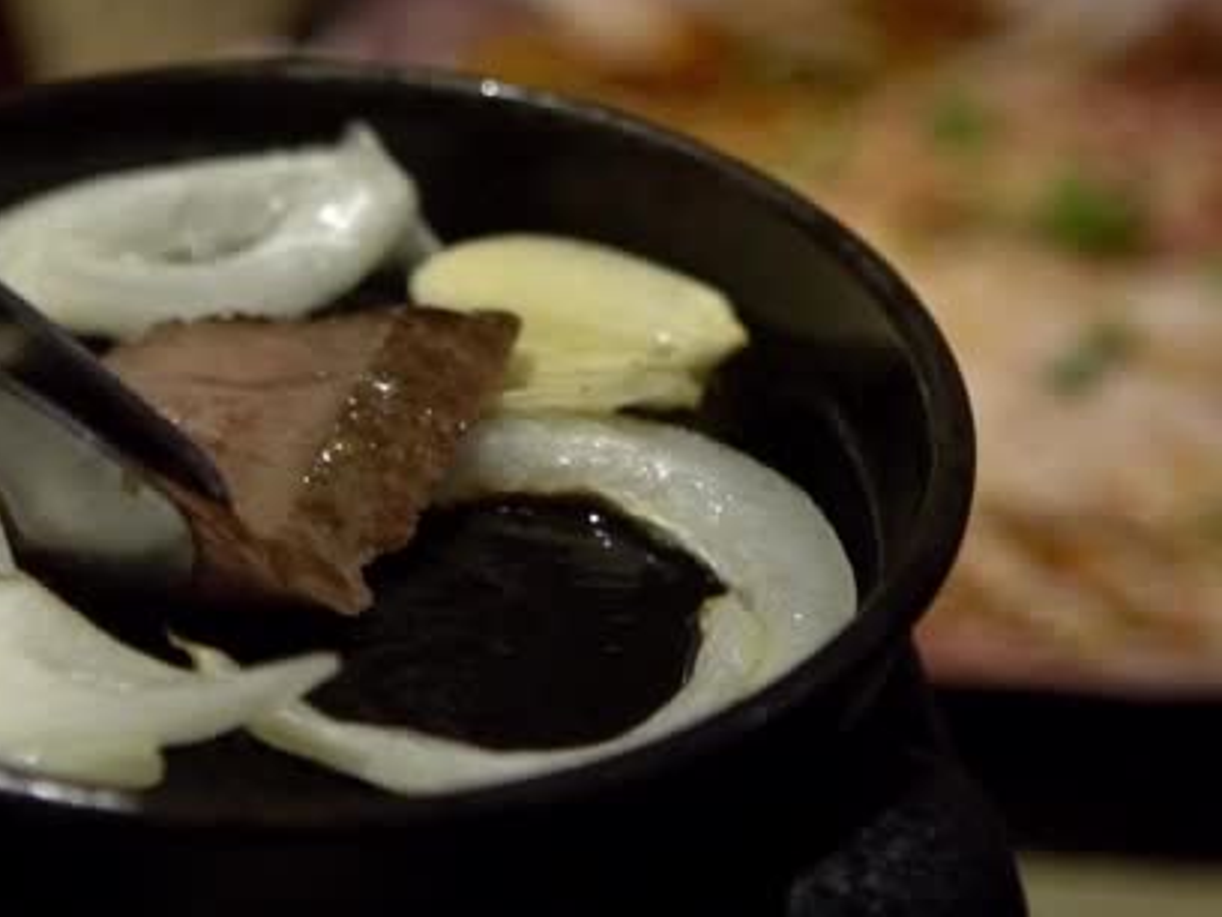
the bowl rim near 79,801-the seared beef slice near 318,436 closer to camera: The bowl rim.
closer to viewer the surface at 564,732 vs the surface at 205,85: The surface at 564,732.
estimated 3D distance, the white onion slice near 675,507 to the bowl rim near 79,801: 8 centimeters.
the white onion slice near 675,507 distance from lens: 32 centimeters.
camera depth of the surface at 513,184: 36 centimeters.
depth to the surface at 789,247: 34 centimeters.
